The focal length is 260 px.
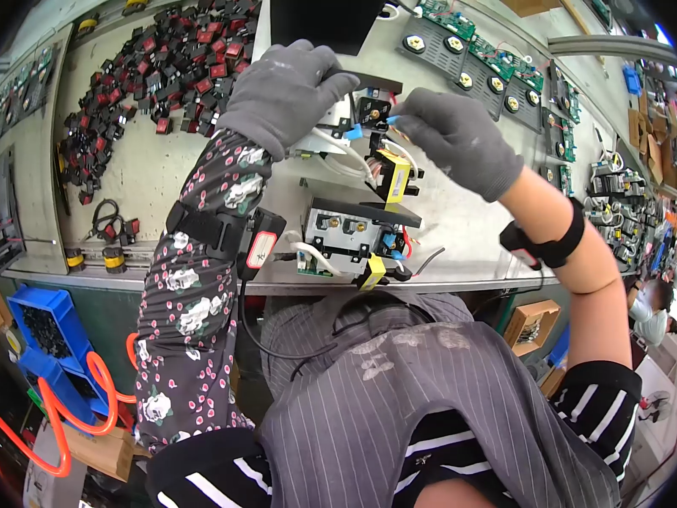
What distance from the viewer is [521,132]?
423 millimetres

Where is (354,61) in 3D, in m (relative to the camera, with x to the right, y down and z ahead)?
(0.025, -0.305, 0.328)

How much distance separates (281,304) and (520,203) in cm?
44.2

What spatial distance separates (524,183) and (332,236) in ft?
0.70

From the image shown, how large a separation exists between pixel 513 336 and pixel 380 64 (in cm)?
76.6

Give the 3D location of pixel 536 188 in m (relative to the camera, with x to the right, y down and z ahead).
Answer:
(0.180, -0.062, 0.181)

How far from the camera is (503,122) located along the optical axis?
15.95 inches

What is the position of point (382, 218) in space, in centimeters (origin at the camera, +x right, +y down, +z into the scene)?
(5.0, -4.0, 28.8)

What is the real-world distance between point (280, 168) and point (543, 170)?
1.870 ft

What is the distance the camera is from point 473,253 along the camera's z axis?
0.51 m

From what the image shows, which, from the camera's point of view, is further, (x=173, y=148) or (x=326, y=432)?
(x=173, y=148)

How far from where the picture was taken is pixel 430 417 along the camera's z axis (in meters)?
0.15

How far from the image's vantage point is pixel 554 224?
18.6cm

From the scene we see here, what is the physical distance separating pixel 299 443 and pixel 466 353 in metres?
0.17

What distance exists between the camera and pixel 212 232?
18.1 cm

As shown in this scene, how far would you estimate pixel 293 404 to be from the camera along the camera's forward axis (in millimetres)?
197

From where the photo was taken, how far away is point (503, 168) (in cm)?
18.2

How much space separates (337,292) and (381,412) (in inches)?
10.60

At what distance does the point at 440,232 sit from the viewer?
0.47 metres
